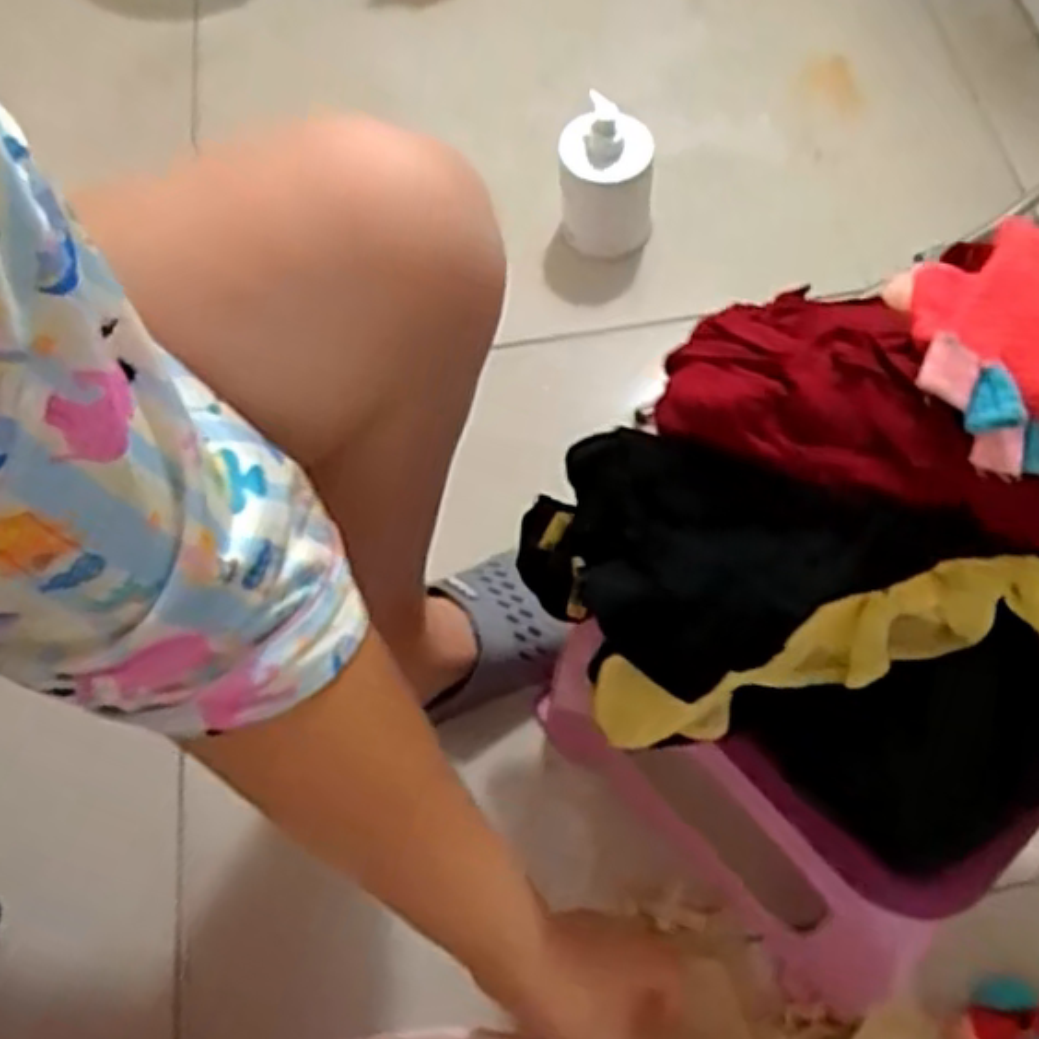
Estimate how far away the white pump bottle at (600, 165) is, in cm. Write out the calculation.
Edge pixels: (595, 90), (595, 259)
Actual size ≈ 15.5 cm
Size in pixels = 259 - 90 = 169 px
Focal length ≈ 1070 px
Distance from the camera = focal length * actual size / size in pixels = 1070 * 15.5 / 169 = 98.1 cm
